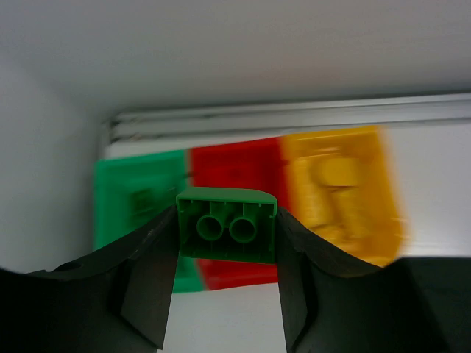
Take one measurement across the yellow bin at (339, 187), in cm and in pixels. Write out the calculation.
Real span: about 11.8 cm
Opposite edges: (291, 207), (391, 191)
Span in pixels = sqrt((391 - 291)^2 + (207 - 191)^2) = 101 px
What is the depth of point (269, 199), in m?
0.13
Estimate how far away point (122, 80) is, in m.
0.42
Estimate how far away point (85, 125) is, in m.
0.52
